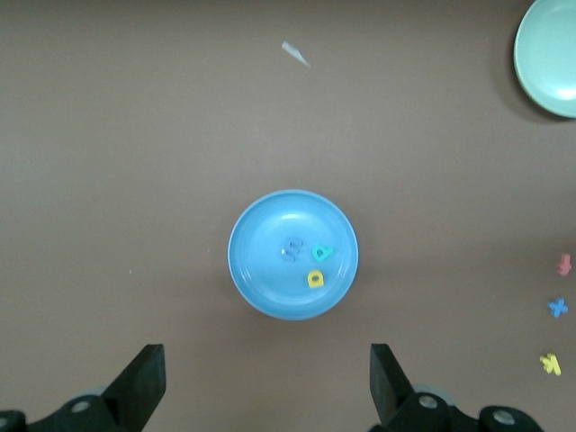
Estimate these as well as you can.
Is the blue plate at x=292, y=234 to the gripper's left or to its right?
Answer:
right
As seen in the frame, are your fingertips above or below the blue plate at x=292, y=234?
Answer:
below
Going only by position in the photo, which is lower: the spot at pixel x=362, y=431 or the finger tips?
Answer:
the spot at pixel x=362, y=431
